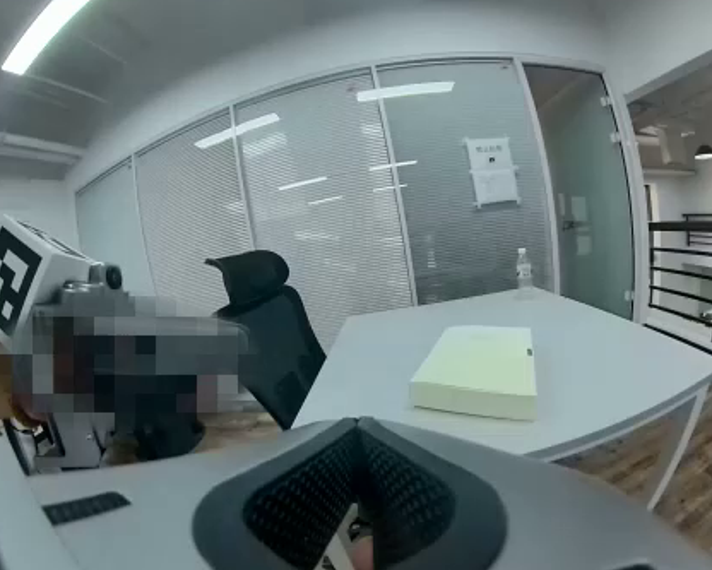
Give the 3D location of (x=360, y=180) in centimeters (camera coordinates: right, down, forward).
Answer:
(2.7, -70.2, 168.1)

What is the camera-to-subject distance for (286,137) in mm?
1686

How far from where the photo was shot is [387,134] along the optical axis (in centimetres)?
161.4

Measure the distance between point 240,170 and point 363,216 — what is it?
0.98 m

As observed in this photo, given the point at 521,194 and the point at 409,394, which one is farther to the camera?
the point at 521,194

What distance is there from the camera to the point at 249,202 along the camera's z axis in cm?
178.2

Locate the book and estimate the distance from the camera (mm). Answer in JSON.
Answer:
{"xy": [478, 370], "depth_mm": 475}

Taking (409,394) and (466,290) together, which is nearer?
(409,394)

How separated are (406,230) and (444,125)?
2.563 feet

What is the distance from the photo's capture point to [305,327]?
102.4 cm

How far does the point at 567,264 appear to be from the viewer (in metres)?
2.00

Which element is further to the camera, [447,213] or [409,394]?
[447,213]

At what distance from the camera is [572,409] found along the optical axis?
1.172ft

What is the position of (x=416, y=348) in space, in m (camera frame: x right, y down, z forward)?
(0.191, 0.199, 0.788)

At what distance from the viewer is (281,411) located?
766 mm

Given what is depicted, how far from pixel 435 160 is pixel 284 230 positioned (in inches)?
44.90

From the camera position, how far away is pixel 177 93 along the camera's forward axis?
5.579 ft

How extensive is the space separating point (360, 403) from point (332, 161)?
1.59m
